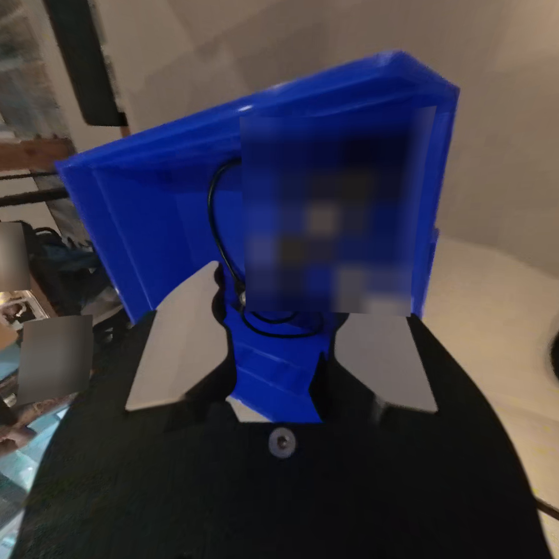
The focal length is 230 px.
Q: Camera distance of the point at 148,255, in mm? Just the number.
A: 287
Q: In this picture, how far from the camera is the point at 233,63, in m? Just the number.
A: 0.186
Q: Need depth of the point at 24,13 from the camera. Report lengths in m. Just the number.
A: 1.439
